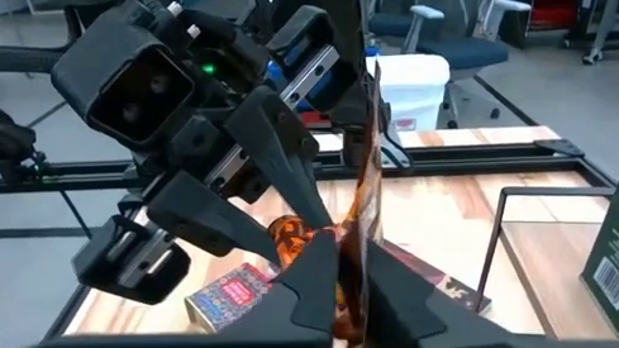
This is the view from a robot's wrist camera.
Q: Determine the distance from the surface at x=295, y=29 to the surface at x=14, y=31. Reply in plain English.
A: Best guess: 5.05m.
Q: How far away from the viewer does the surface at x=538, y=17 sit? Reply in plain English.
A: That's 4.03m.
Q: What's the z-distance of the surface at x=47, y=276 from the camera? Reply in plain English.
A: Depth: 1.58m.
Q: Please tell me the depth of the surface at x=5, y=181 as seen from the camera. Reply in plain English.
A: Maybe 0.69m.
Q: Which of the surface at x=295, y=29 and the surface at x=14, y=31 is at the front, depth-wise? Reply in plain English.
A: The surface at x=295, y=29 is nearer the lens.
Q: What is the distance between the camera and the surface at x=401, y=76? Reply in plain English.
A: Approximately 1.66m.
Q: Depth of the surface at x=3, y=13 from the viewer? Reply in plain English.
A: Estimated at 4.40m.
